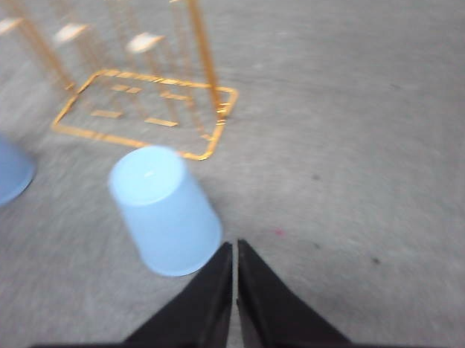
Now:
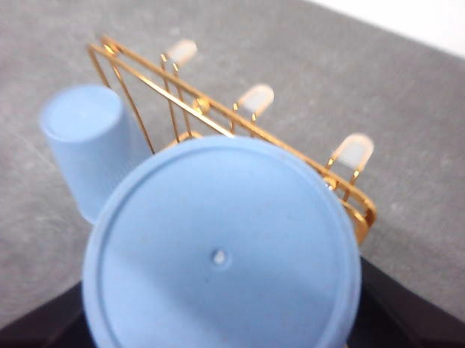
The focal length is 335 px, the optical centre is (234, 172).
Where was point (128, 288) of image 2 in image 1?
moved
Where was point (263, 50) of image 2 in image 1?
[142, 10]
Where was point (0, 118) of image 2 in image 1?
out of view
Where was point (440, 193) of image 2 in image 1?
[286, 50]
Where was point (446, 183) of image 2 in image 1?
[288, 44]
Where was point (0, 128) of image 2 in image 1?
out of view
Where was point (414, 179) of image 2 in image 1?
[268, 48]
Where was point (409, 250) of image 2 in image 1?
[273, 83]
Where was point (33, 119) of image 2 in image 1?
out of view
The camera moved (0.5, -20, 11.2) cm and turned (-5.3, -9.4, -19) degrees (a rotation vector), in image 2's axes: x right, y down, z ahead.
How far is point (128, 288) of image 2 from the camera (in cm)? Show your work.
In image 1: it moved, so can't triangulate
Estimated depth ~ 7.0 cm
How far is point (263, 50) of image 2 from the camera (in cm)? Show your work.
In image 1: (142, 10)
Lens distortion: small
With the camera's turn undone = (142, 10) rotated by (5.3, 9.4, 19) degrees = (259, -39)
Parallax in y = -39 - 50 = -89 px
Pixels from centre = -39 - 172 = -211 px
Depth = (focal length * move down - pixels from centre * move ahead) / parallax = (335 * (-20) - (-211) * 11.2) / (-89) = (-6700 - (-2363.2)) / (-89) = -4336.8 / (-89) = 48.7 cm
